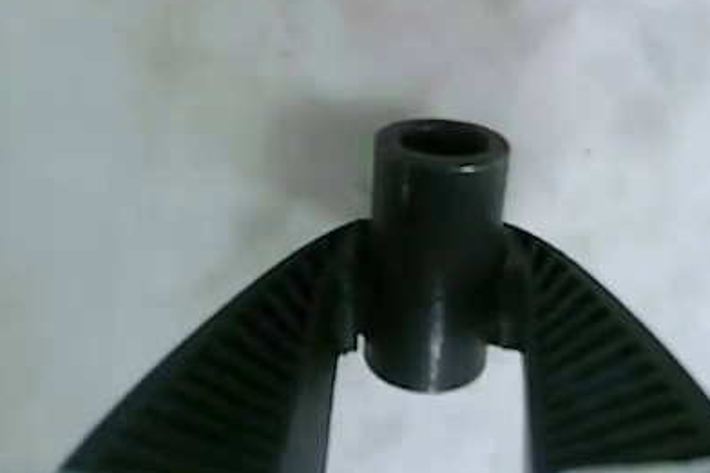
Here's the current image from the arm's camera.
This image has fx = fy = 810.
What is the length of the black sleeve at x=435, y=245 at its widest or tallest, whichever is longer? 1.5 inches
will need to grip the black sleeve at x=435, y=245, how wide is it 0.7 inches
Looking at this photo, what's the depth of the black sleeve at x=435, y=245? 4.3 inches
